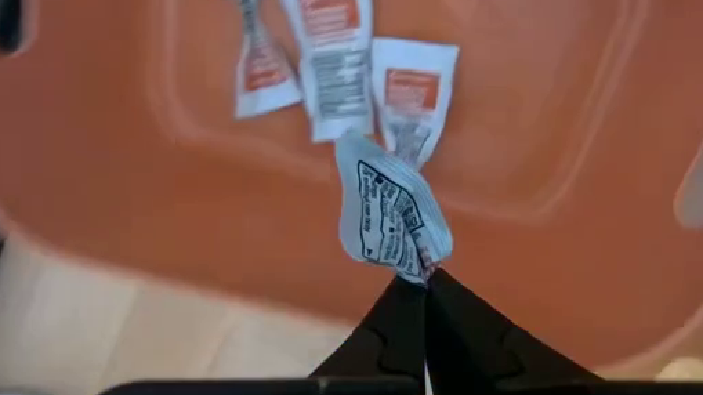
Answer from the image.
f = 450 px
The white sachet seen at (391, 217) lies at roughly 10.1 cm from the camera.
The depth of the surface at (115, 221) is 14.2 cm.
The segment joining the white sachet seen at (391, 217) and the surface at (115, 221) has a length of 9.2 cm.
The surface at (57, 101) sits 13.8 cm from the camera.
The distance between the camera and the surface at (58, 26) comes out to 13.5 cm.
